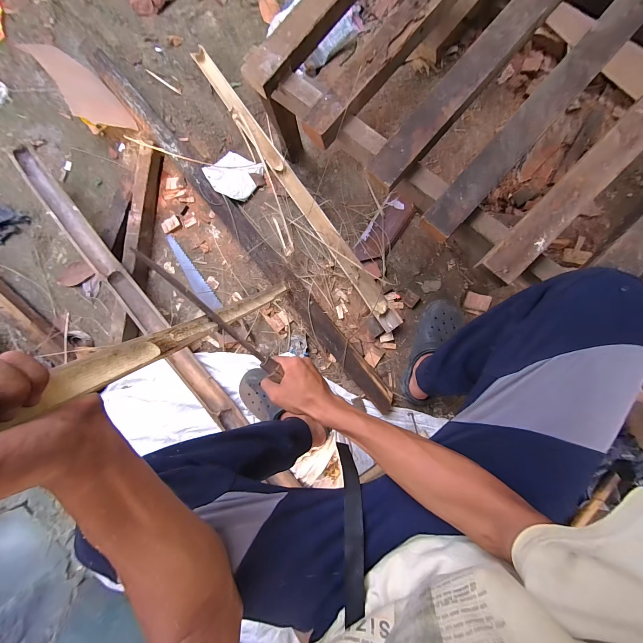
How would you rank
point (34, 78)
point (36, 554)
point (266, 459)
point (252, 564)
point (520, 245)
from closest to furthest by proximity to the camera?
point (252, 564) < point (520, 245) < point (266, 459) < point (36, 554) < point (34, 78)

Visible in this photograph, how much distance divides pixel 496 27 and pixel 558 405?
62.7 cm

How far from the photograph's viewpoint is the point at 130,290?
2.639ft

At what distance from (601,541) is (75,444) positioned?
1.349 ft

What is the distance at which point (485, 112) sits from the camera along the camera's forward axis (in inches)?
30.81

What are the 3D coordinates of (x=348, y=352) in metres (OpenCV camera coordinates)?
(0.072, 0.083, 0.760)

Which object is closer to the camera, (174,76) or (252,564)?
(252,564)

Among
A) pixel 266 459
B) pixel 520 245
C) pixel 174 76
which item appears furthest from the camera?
pixel 174 76

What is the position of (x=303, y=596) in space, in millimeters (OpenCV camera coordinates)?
(-24, 355, 366)

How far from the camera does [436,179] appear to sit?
0.513 metres

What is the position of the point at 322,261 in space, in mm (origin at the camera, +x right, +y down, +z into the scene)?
(3, -175, 822)

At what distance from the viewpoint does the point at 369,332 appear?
80.1cm

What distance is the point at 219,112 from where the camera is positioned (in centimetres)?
89.2

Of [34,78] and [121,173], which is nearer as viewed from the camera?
[121,173]

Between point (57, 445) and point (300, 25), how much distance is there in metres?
0.747

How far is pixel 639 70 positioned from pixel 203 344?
1.293 m

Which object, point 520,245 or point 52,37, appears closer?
point 520,245

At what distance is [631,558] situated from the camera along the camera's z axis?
22.1 centimetres

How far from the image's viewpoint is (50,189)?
837 mm

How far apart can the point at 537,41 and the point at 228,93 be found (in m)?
0.877

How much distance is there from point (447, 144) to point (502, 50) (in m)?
0.312

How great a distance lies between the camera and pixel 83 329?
0.928 m

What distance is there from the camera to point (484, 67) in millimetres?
486
